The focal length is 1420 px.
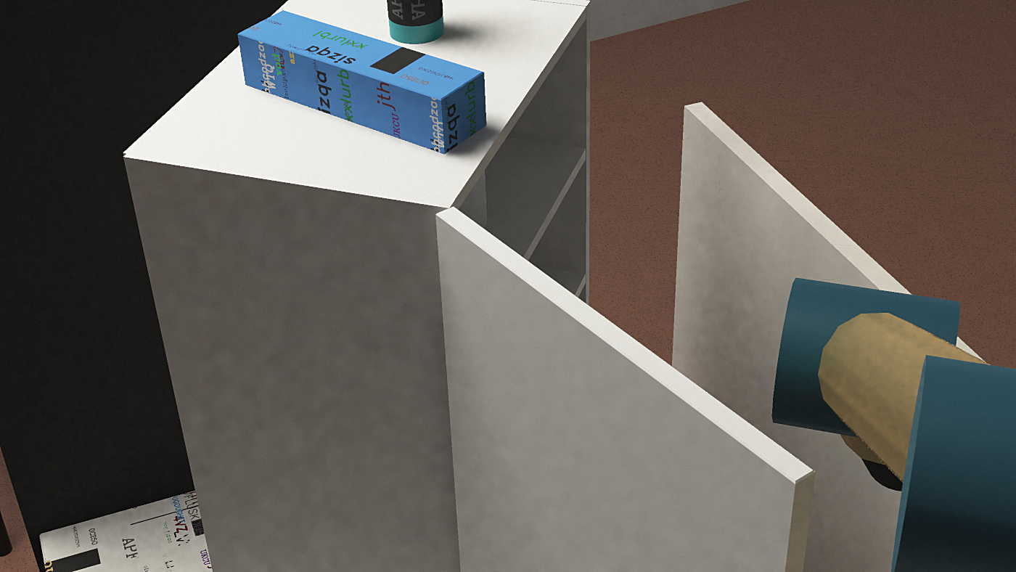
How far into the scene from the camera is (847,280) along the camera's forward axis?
123.6 cm

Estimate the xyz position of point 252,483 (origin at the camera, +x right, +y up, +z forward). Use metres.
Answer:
(-0.200, -0.154, 1.115)

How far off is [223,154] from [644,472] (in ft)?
1.208

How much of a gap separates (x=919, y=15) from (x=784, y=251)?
8.596 ft

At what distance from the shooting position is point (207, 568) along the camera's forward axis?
137.8cm

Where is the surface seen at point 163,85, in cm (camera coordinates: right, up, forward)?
(-29.4, 17.1, 121.5)

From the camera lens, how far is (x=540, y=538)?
946 millimetres

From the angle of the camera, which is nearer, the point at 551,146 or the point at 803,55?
the point at 551,146

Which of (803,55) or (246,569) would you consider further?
(803,55)

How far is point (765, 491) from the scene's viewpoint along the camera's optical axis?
71.2 centimetres

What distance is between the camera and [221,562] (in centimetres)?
118.7

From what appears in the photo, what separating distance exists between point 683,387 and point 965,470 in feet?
0.691

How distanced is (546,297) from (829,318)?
0.691 feet

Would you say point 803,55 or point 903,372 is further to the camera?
point 803,55

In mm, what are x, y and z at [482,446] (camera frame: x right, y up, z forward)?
(-17, -109, 967)

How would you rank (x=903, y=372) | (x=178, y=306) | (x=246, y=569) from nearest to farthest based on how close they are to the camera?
(x=903, y=372), (x=178, y=306), (x=246, y=569)

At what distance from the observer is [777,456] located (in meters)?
0.704

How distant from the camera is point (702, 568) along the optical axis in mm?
790

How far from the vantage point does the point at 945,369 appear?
58.9cm

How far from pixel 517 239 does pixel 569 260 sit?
192 mm

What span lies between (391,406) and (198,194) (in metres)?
0.202

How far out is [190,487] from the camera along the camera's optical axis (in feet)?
4.798

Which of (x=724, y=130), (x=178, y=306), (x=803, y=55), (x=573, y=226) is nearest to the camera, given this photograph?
(x=178, y=306)
